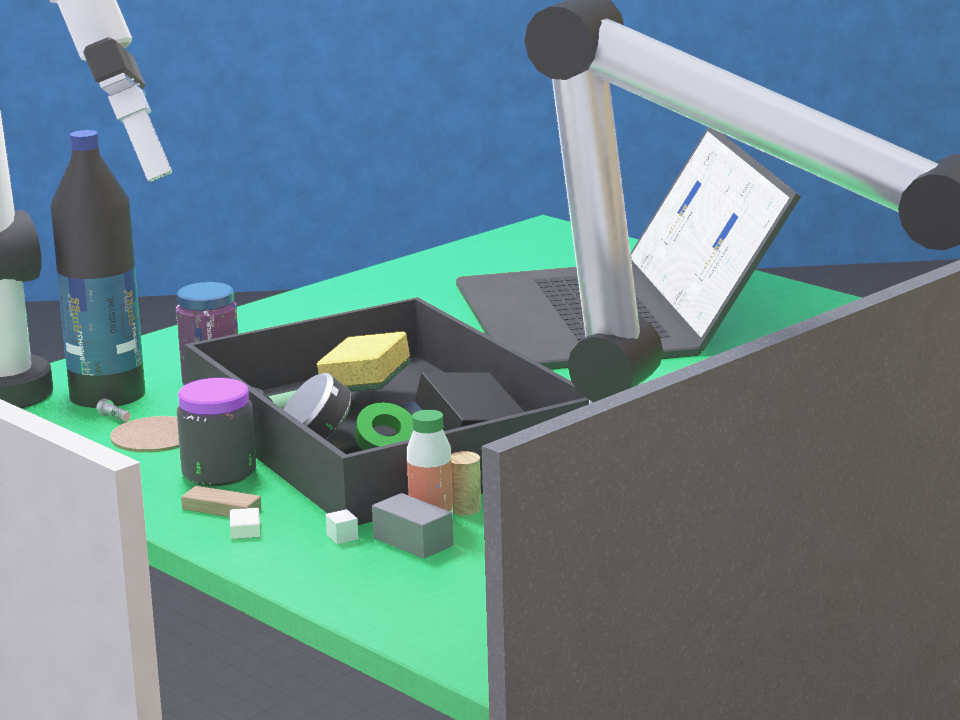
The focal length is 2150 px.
How long is the bottle at [430, 461] from one end to the other, in m? Leave out the unit. 0.1
Does a 0.059 meters opening suffice to grasp the bottle at [430, 461] across its width? Yep.
